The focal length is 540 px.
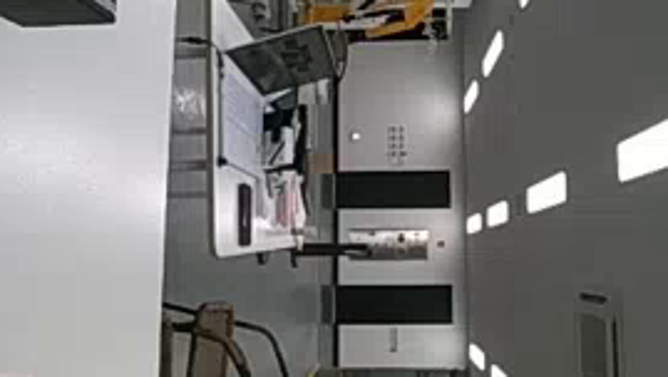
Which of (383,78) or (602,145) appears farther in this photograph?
(383,78)

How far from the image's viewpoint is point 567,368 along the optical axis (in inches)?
180.09

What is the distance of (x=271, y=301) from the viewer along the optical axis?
5397 mm

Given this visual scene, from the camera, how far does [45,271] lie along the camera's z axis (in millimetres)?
445

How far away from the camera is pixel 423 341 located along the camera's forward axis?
9.533m

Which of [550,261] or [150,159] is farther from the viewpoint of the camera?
[550,261]

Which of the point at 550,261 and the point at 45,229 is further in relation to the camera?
the point at 550,261

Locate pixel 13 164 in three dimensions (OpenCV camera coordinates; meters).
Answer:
(-0.235, -0.017, 0.415)

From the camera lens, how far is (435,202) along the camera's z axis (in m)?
9.678

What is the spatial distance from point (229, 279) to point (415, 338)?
624.7cm

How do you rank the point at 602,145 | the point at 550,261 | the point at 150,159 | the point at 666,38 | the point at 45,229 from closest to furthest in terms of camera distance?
1. the point at 45,229
2. the point at 150,159
3. the point at 666,38
4. the point at 602,145
5. the point at 550,261

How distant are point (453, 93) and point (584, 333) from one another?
20.468 feet

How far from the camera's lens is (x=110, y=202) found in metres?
0.539

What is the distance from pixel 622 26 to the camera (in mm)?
3642

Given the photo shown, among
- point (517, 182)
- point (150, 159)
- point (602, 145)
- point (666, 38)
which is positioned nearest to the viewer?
point (150, 159)

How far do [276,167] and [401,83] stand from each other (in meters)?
8.509

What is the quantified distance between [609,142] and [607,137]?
0.175 feet

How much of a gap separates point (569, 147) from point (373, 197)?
17.451ft

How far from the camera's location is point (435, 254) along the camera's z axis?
9.656 meters

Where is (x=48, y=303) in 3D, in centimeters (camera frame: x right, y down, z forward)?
(-22.9, 9.4, 44.7)

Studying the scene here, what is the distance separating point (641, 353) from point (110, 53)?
12.083 ft

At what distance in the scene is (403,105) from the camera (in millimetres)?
9764

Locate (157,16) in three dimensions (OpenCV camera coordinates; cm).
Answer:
(-20.0, -19.7, 64.0)
